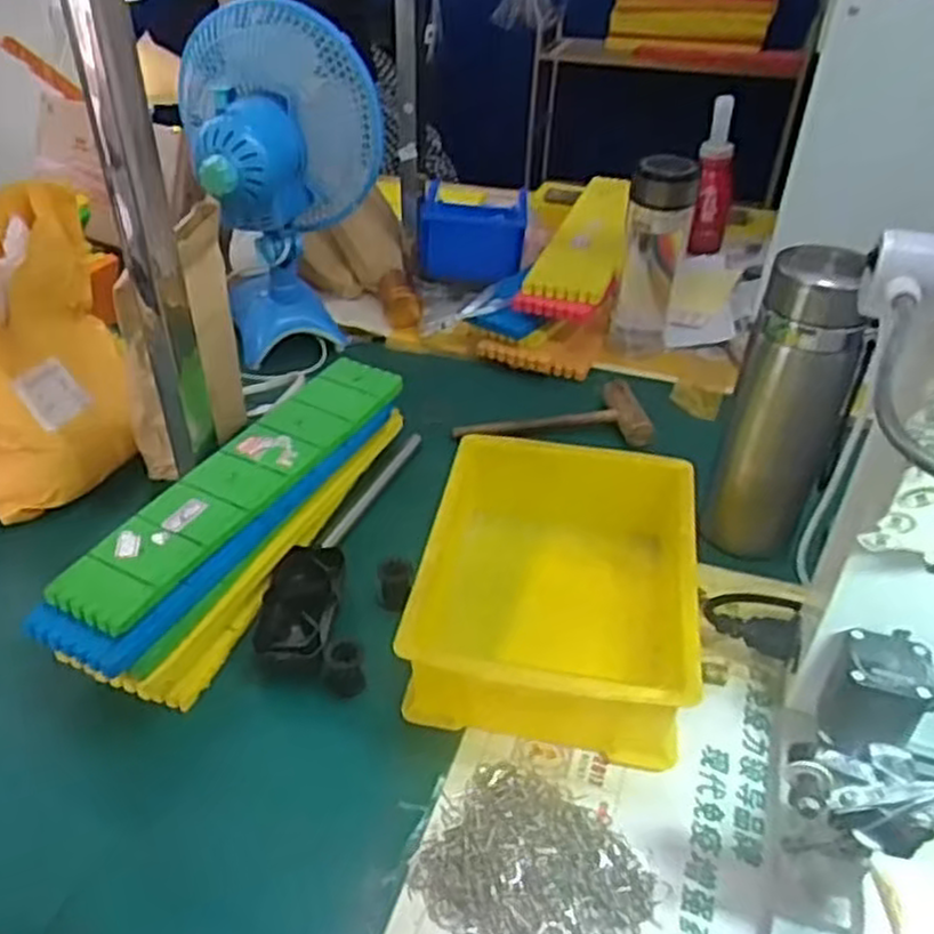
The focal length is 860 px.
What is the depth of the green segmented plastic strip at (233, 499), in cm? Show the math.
Endpoints: (75, 618), (379, 369)
Real size ≈ 29.9 cm
Size in pixels = √((379 - 75)² + (618 - 369)²) = 393 px
Depth = focal length · real size / size in pixels = 860 · 29.9 / 393 = 65.4 cm
